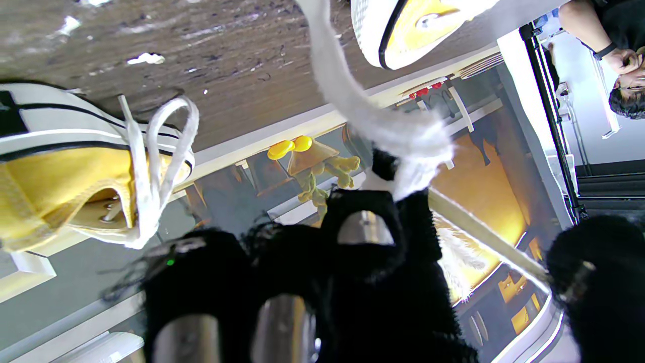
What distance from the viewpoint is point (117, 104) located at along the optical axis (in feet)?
0.538

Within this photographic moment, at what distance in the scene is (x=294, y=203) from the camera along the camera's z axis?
492 mm

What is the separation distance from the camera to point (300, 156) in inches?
19.77

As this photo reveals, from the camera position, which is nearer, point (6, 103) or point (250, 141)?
point (6, 103)

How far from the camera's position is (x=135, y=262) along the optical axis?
397 millimetres

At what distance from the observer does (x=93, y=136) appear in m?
0.134

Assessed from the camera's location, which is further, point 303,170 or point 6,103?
point 303,170

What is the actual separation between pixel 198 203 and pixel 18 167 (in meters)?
0.331

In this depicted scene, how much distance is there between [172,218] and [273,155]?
0.614 feet

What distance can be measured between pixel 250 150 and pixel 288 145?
0.070 meters

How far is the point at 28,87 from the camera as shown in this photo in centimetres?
11.5

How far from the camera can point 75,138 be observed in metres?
0.125

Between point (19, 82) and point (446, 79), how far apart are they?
676 mm

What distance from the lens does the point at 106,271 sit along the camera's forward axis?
0.380 m

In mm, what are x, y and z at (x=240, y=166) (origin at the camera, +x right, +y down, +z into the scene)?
(-132, -33, 457)

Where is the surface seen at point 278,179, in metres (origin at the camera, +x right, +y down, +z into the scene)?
(-0.074, -0.011, 0.486)

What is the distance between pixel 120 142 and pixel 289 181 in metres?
0.346

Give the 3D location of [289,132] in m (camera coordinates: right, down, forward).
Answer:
(-0.052, -0.093, 0.475)

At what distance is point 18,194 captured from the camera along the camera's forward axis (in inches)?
4.26

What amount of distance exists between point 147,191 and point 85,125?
0.054 m
